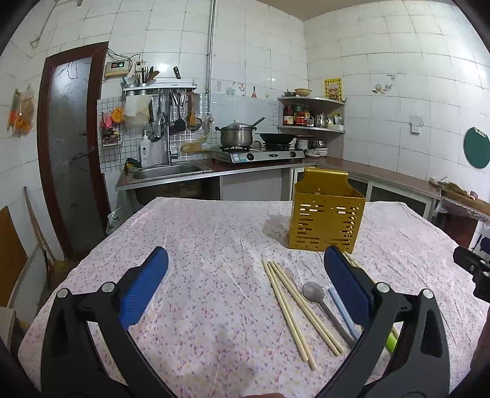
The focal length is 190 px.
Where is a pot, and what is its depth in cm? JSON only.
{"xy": [237, 134], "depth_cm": 131.1}
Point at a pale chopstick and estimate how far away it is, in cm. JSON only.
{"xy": [327, 336], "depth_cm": 18.2}
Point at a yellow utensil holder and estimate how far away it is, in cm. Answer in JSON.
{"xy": [327, 210], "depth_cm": 35.1}
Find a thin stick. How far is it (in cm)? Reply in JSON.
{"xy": [296, 339], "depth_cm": 18.5}
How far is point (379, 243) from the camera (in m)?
0.38
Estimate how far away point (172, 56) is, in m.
1.20
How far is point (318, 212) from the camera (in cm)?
35.6
